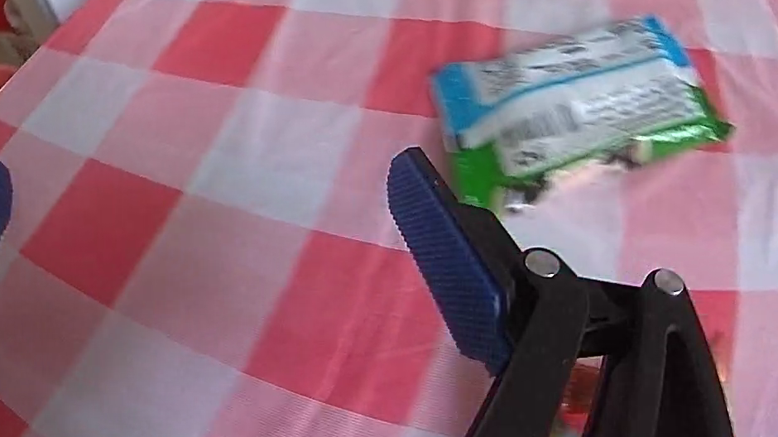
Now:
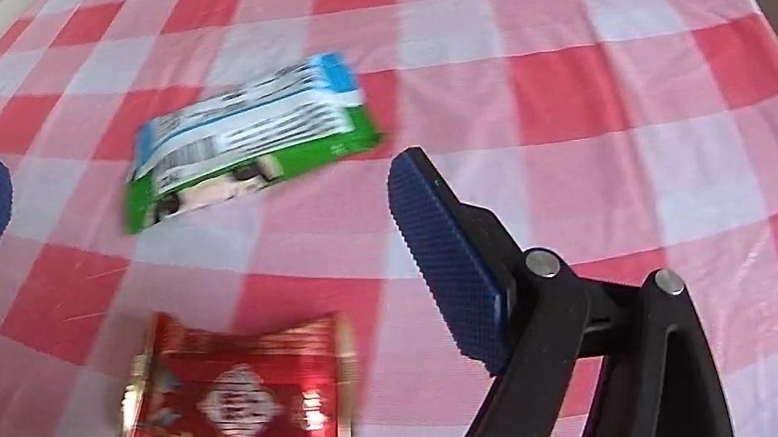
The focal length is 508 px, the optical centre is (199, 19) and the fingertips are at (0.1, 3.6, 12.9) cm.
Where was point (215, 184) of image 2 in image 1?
[585, 168]
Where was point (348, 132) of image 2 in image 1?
[703, 117]
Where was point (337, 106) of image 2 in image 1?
[684, 83]
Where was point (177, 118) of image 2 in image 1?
[512, 70]
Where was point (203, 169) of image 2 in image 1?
[571, 145]
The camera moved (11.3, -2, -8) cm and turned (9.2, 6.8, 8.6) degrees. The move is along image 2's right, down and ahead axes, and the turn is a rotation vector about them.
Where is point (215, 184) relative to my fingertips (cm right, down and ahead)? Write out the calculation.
Match in image 1: (585, 168)
Lens distortion: too large to triangulate
Depth ≈ 21.2 cm
Right of the camera ≈ 0.7 cm
Down from the camera ≈ 7.2 cm
Offset = (right, down, depth) − fingertips = (0.7, 7.2, 21.2) − (0.1, 3.6, 12.9) = (0.6, 3.6, 8.3) cm
Between the fingers? no
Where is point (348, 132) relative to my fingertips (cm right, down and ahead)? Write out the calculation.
Match in image 1: (703, 117)
Lens distortion: too large to triangulate
Depth ≈ 21.1 cm
Right of the camera ≈ 6.5 cm
Down from the camera ≈ 4.9 cm
Offset = (right, down, depth) − fingertips = (6.5, 4.9, 21.1) − (0.1, 3.6, 12.9) = (6.4, 1.3, 8.2) cm
Between the fingers? no
